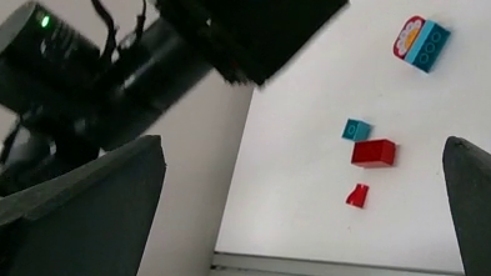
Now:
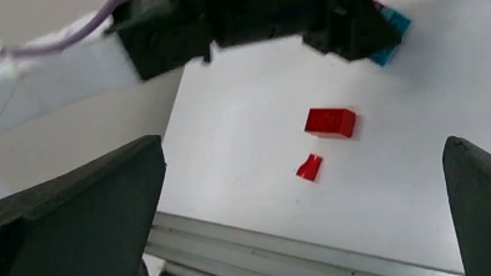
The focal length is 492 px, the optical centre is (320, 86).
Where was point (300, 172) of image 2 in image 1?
[349, 201]
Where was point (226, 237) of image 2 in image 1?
[287, 269]
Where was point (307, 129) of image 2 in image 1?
[354, 161]
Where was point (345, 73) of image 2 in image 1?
[384, 109]
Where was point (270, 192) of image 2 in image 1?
[324, 223]
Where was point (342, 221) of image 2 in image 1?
[389, 241]
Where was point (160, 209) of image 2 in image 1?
[227, 249]
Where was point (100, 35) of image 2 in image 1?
moved
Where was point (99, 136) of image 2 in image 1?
[172, 187]
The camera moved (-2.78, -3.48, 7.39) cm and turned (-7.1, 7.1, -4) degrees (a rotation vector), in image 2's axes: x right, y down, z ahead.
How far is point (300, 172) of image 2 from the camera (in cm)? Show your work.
Match in image 1: (349, 201)
Lens distortion: small
With the camera's turn undone = (349, 201) rotated by (7.1, -7.1, 4) degrees = (282, 138)
Disparity in y = 138 − 172 = -34 px
Pixels from centre = 138 − 86 = 52 px
Depth = (focal length × move down − pixels from centre × move ahead) / disparity = (492 × (-3.48) − 52 × 7.39) / (-34) = (-1712.16 − 384.28) / (-34) = -2096.44 / (-34) = 61.7 cm
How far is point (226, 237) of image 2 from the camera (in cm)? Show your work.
Match in image 1: (287, 269)
Lens distortion: small
With the camera's turn undone = (287, 269) rotated by (7.1, -7.1, 4) degrees = (217, 200)
Disparity in y = 200 − 237 = -37 px
Pixels from centre = 200 − 86 = 114 px
Depth = (focal length × move down − pixels from centre × move ahead) / disparity = (492 × (-3.48) − 114 × 7.39) / (-37) = (-1712.16 − 842.46) / (-37) = -2554.62 / (-37) = 69.0 cm
